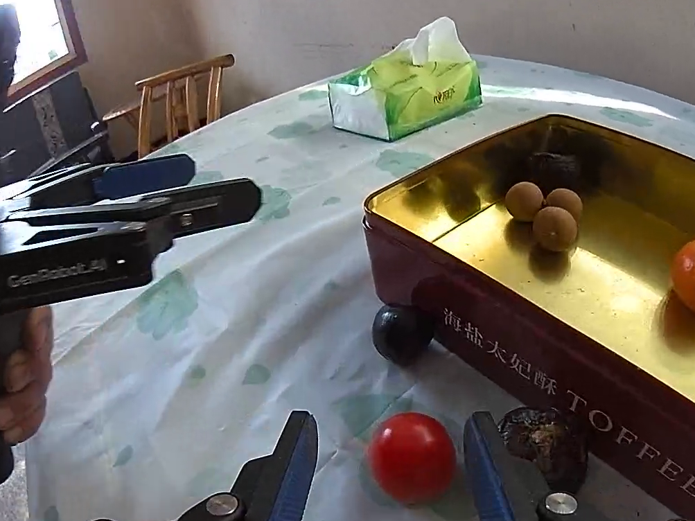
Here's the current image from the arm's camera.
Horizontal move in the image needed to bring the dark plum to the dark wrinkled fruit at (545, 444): right.
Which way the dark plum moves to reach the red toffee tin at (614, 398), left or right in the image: right.
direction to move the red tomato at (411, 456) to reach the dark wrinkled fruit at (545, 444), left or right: right
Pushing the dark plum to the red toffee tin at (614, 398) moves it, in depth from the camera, closer
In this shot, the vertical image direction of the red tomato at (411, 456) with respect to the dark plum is down.
